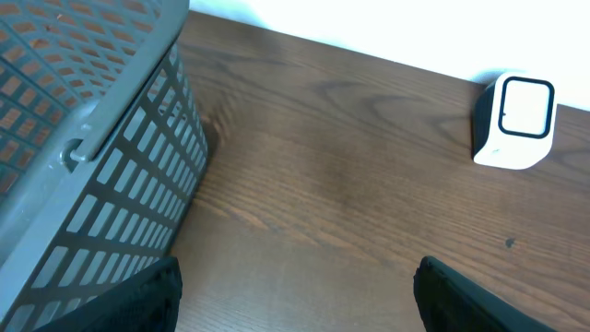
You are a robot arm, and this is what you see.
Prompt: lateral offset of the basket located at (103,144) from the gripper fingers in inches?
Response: left 4.5 inches

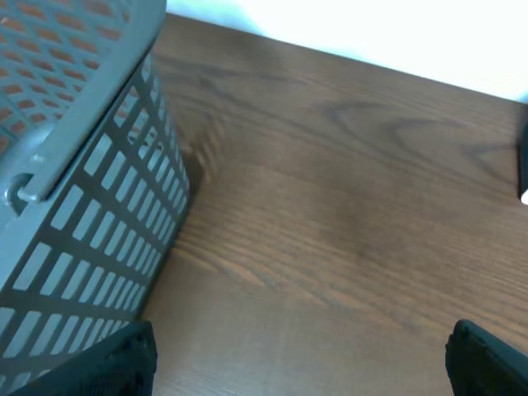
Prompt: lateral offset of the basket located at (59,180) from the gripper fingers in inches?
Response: left 4.5 inches

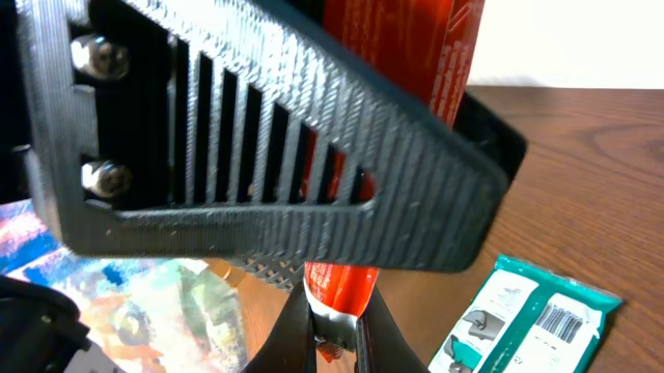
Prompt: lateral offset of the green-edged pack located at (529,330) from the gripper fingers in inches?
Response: right 8.8 inches

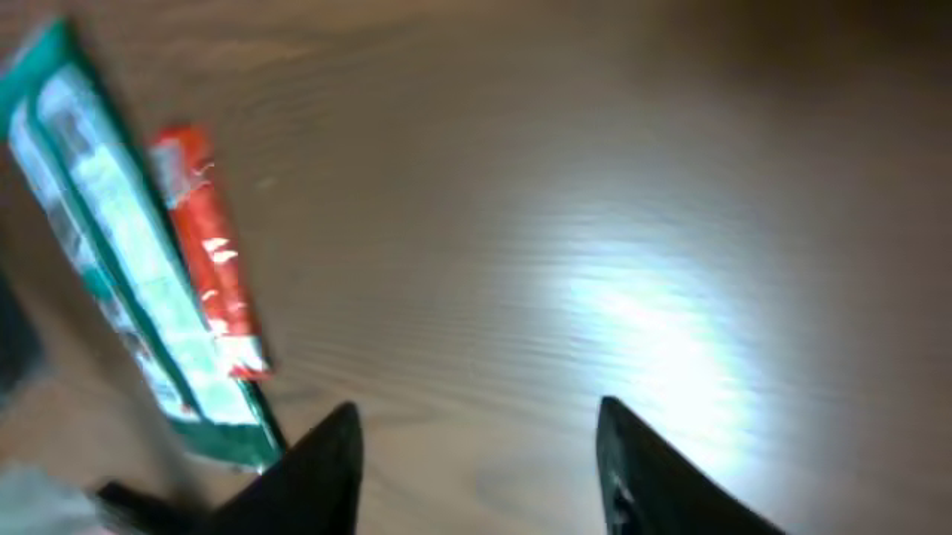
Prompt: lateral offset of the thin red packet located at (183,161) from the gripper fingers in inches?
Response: left 6.4 inches

